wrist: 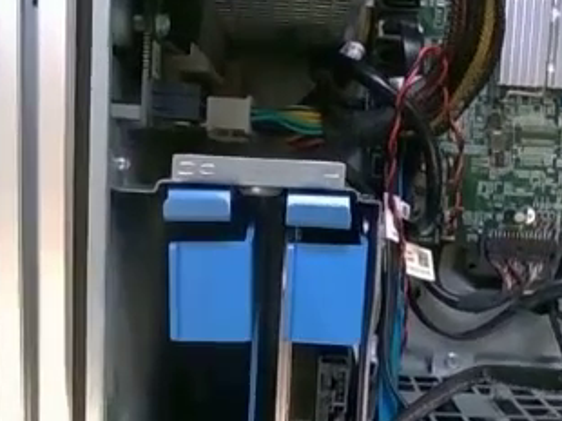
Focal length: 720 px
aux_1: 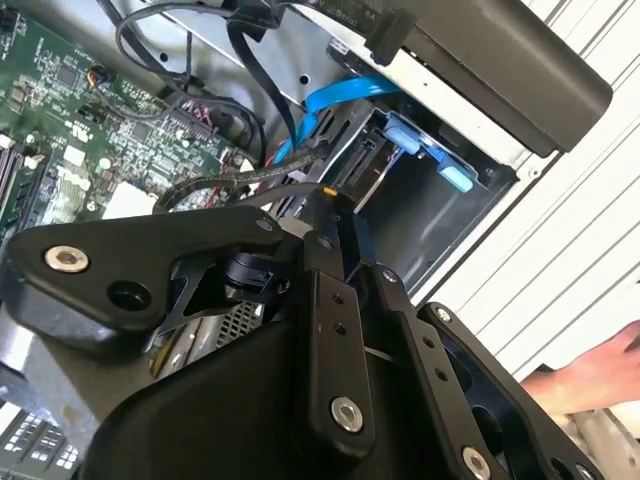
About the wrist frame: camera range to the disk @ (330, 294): 19 centimetres
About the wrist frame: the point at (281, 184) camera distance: 18 centimetres
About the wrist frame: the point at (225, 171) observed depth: 19 centimetres
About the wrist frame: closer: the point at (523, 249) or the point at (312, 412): the point at (312, 412)
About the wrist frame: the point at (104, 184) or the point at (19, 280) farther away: the point at (19, 280)
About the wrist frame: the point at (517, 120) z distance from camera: 32 centimetres
